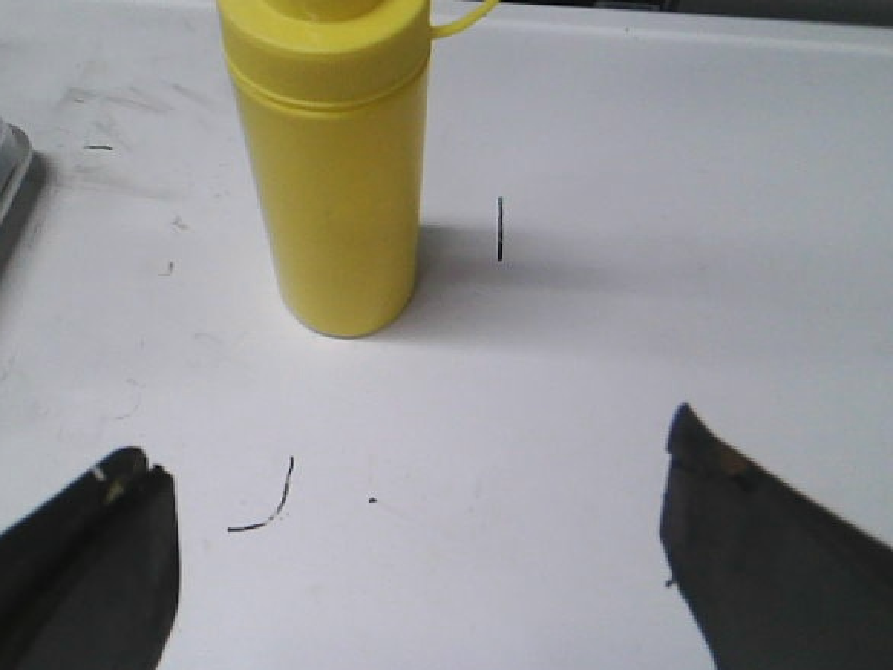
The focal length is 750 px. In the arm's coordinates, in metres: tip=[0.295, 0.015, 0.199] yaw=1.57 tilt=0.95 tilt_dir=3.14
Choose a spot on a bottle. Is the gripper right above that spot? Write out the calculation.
Bottle: at (330, 31)
Where the gripper would land: (417, 667)
Gap right in the image ≈ -0.020 m
Gap up in the image ≈ 0.130 m
Image right, in the arm's axes = (cos(yaw), sin(yaw)) = (cos(1.57), sin(1.57)) = (0.001, 1.000)
Image up, in the arm's axes = (-sin(yaw), cos(yaw)) = (-1.000, 0.001)
Move = gap right × image right + gap up × image up = -0.020 × (0.001, 1.000) + 0.130 × (-1.000, 0.001) = (-0.130, -0.020) m
Target = tip + move = (0.295, 0.015) + (-0.130, -0.020) = (0.165, -0.005) m
Length of the move = √((-0.130)² + (-0.020)²) = 0.132 m
Lined up (within 0.02 m)? 0.132 ≥ 0.02, so no
